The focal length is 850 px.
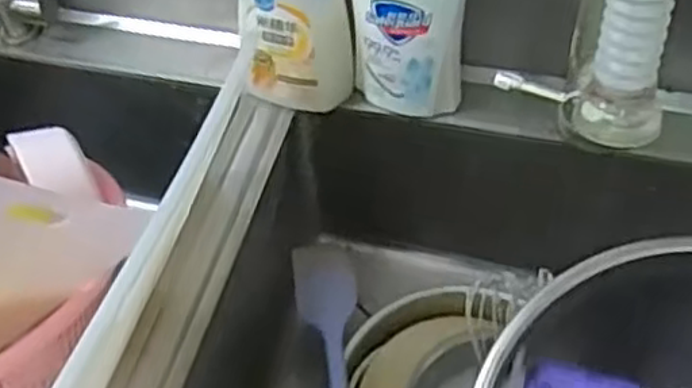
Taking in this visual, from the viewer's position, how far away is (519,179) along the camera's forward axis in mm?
765

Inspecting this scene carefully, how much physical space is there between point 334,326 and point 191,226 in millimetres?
163

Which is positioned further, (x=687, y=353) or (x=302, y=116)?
(x=302, y=116)

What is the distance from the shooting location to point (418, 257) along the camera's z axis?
883 millimetres

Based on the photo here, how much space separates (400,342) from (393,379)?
3.4 centimetres

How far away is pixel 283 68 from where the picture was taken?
0.696m

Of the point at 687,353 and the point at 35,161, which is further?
the point at 35,161

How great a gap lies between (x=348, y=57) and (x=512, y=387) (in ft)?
1.207

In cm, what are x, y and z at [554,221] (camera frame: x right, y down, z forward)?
(18.0, 2.2, 75.4)

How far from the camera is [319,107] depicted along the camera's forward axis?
72.9 centimetres

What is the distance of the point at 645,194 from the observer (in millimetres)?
726

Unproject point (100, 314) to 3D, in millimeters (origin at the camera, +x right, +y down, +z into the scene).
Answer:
(-177, 86, 609)

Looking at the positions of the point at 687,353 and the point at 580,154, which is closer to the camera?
the point at 687,353

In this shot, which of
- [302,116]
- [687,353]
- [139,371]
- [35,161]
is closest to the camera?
[687,353]

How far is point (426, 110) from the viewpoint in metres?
0.703

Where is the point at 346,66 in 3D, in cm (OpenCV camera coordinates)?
(0.0, -10.9, 72.0)

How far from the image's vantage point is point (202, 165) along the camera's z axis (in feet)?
2.264

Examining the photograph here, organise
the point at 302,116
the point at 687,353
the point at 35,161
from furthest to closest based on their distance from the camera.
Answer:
the point at 302,116 → the point at 35,161 → the point at 687,353

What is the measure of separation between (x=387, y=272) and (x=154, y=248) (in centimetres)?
30.0

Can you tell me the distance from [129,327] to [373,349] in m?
0.238

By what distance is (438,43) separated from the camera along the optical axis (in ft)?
2.139

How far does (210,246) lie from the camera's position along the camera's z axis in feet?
2.138

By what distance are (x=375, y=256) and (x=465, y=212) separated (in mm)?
128
